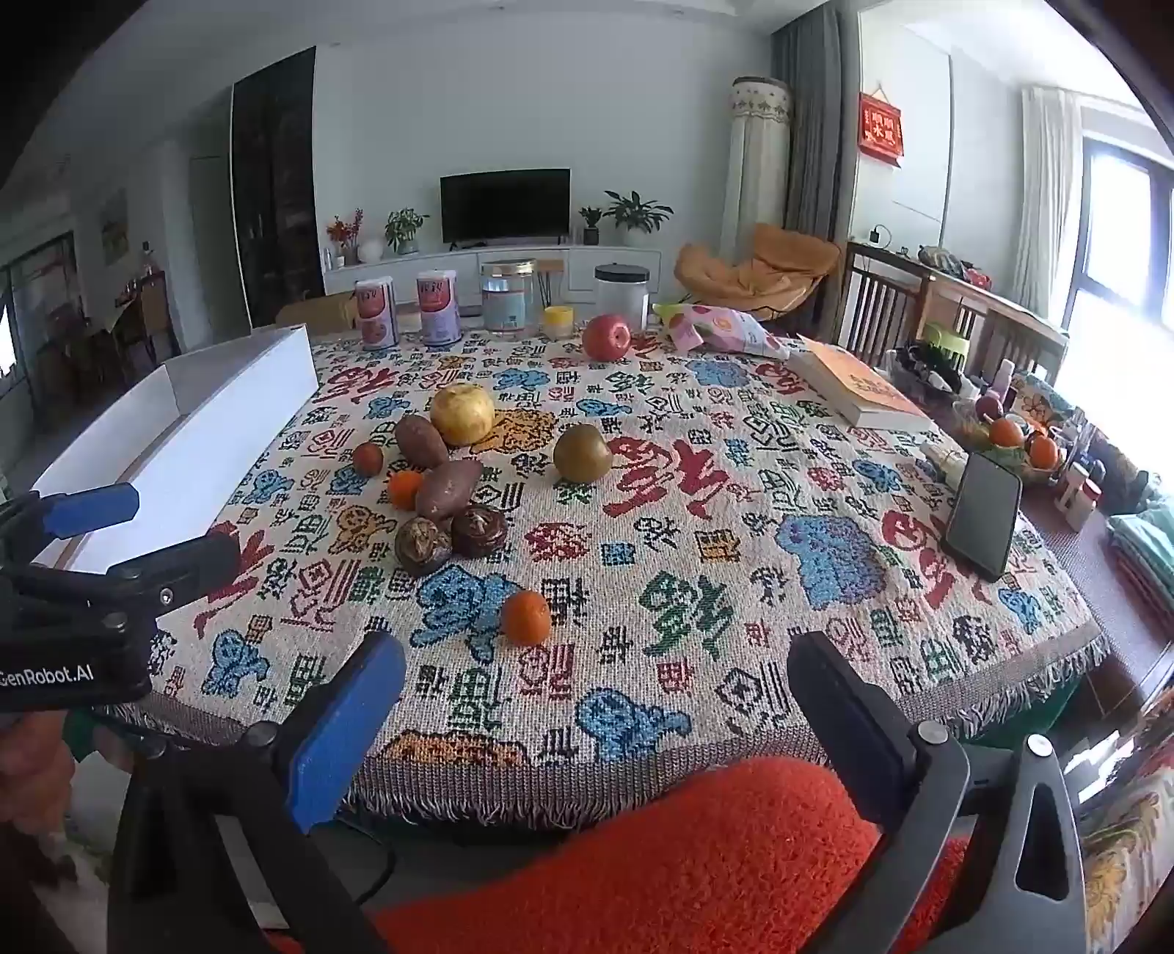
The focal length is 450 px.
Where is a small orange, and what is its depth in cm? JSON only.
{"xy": [527, 610], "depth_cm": 25.3}
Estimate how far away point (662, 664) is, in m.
0.253
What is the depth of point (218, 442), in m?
0.336
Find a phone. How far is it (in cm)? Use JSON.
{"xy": [980, 531], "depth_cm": 31.9}
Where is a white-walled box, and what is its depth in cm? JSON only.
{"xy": [213, 409], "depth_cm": 32.3}
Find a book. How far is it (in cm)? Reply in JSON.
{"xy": [850, 385], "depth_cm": 51.6}
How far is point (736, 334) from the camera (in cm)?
65.0
